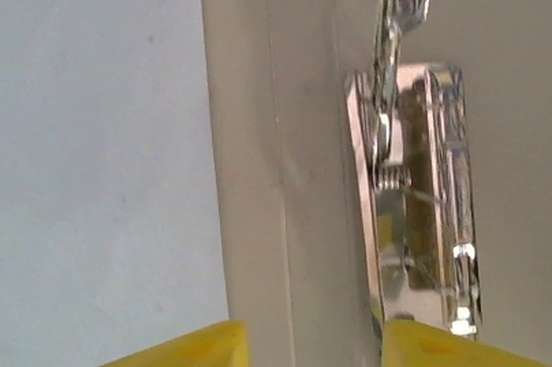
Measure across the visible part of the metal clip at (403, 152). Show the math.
True size ≈ 3.5 cm
Opposite edges: (355, 157), (466, 147)
Size in the image = √((466 - 355)² + (157 - 147)²) = 111 px
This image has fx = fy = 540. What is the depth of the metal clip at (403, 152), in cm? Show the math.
Distance = focal length × true size / size in the image = 540 × 3.5 / 111 = 17.0 cm
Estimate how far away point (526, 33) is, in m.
0.171
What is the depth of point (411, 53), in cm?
17.1
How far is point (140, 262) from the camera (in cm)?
16.8
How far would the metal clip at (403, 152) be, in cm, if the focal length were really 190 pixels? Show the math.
Distance = focal length × true size / size in the image = 190 × 3.5 / 111 = 6.0 cm
